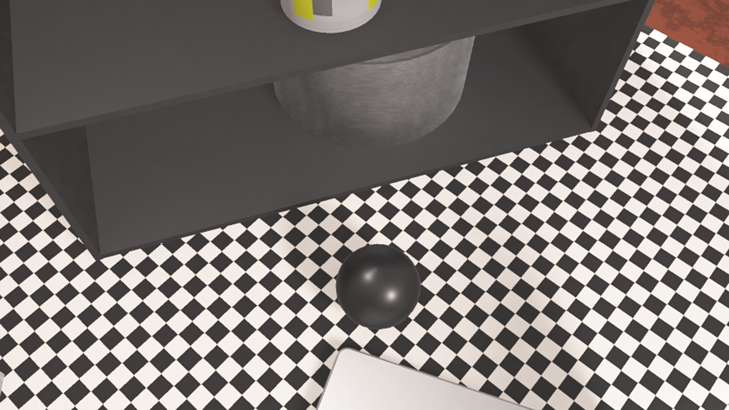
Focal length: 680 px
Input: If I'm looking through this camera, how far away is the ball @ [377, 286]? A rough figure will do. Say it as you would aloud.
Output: fifty centimetres
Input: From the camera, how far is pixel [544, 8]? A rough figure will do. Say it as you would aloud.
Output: fifty centimetres
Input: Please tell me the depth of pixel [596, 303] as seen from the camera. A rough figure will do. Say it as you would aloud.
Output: fifty-seven centimetres
